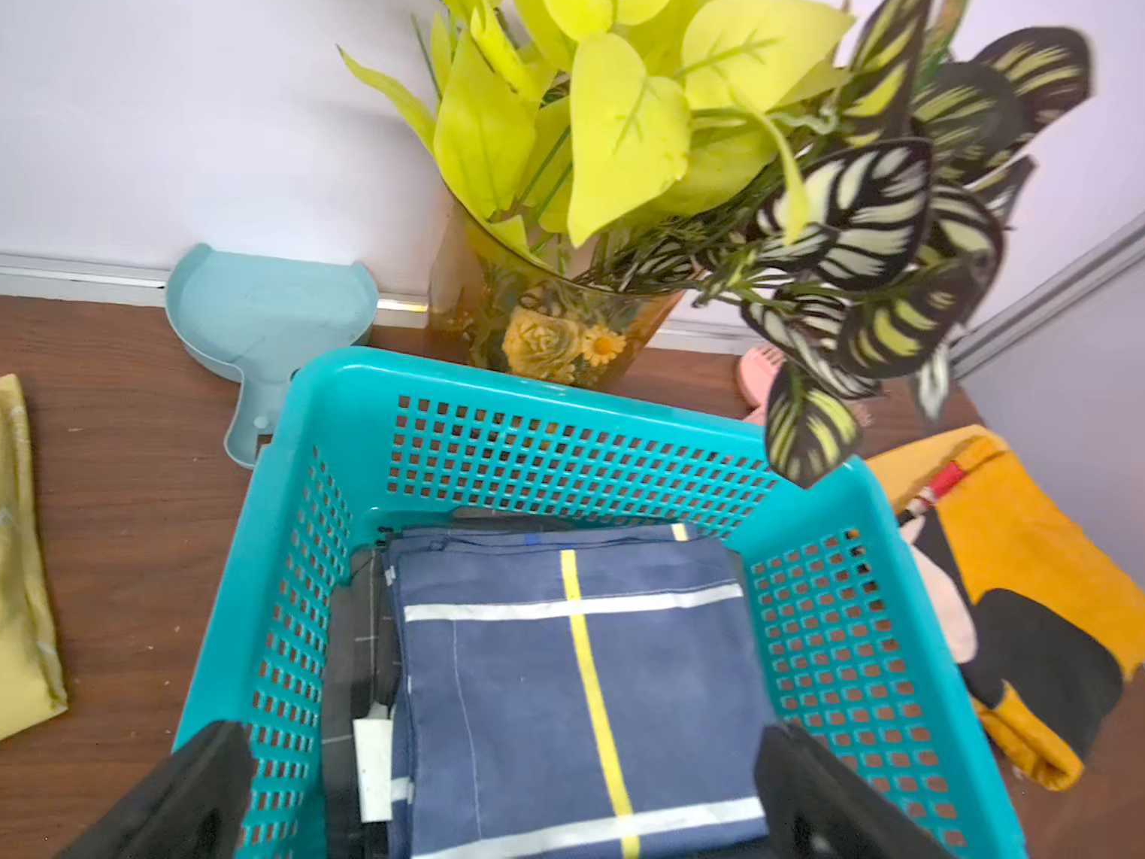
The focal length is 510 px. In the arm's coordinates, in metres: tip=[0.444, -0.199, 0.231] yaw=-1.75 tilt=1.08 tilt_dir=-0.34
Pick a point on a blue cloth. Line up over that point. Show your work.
Blue cloth: at (498, 738)
Going straight down, the gripper lands at: (392, 752)
Offset right in the image ≈ 0.051 m
Offset up in the image ≈ 0.007 m
Image right, in the arm's axes = (cos(yaw), sin(yaw)) = (cos(-1.75), sin(-1.75)) = (-0.178, -0.984)
Image up, in the arm's axes = (-sin(yaw), cos(yaw)) = (0.984, -0.178)
Move = offset right × image right + offset up × image up = 0.051 × (-0.178, -0.984) + 0.007 × (0.984, -0.178) = (-0.002, -0.051) m
Target = tip + move = (0.444, -0.199) + (-0.002, -0.051) = (0.442, -0.250) m
Distance to move = √((-0.002)² + (-0.051)²) = 0.051 m
Lined up before moving (within 0.02 m)? 0.051 ≥ 0.02, so no
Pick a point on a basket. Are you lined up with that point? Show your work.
Basket: at (407, 437)
Going straight down, the gripper lands at: (392, 752)
Offset right in the image ≈ -0.012 m, ignoring height (the point only appears right of the landing spot because of the viewpoint)
Offset up in the image ≈ 0.141 m
Image right, in the arm's axes = (cos(yaw), sin(yaw)) = (cos(-1.75), sin(-1.75)) = (-0.178, -0.984)
Image up, in the arm's axes = (-sin(yaw), cos(yaw)) = (0.984, -0.178)
Move = offset right × image right + offset up × image up = -0.012 × (-0.178, -0.984) + 0.141 × (0.984, -0.178) = (0.141, -0.013) m
Target = tip + move = (0.444, -0.199) + (0.141, -0.013) = (0.585, -0.212) m
Distance to move = √(0.141² + (-0.013)²) = 0.142 m
Lined up (within 0.02 m)? 0.142 ≥ 0.02, so no
